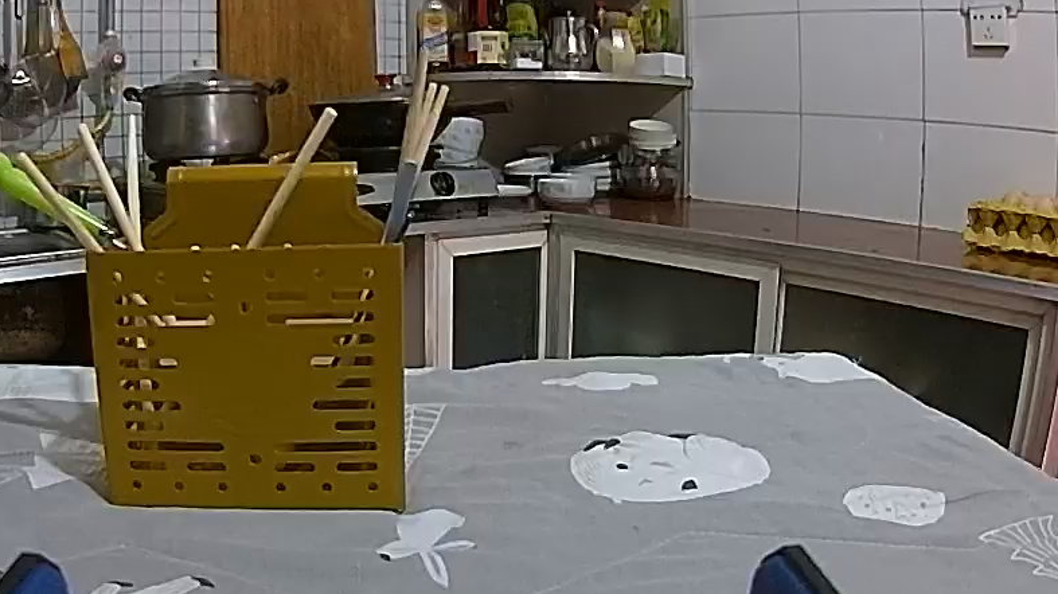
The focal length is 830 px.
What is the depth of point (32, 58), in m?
1.541
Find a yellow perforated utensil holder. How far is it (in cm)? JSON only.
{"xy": [249, 371], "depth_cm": 38.8}
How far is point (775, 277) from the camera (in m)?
1.315
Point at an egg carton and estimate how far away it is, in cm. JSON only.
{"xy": [1041, 226], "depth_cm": 113.6}
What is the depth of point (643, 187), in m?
2.064
